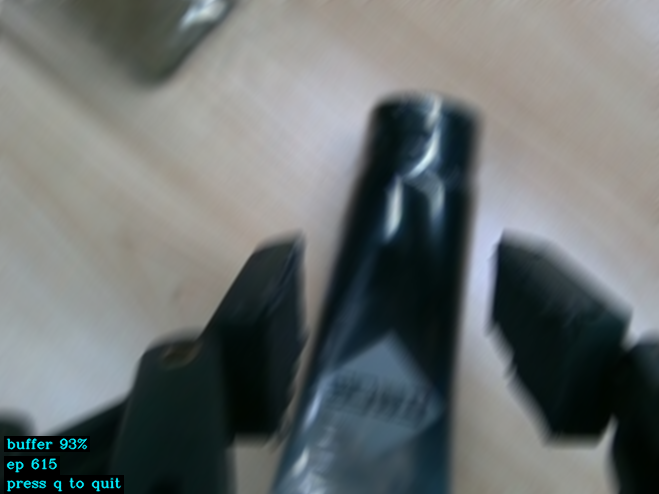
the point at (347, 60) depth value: 17.6 cm
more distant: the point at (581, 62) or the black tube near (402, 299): the point at (581, 62)
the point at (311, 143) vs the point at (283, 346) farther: the point at (311, 143)
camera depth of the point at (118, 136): 17.9 cm
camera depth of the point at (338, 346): 12.8 cm
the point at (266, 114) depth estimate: 17.6 cm
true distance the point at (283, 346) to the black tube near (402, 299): 5.3 cm
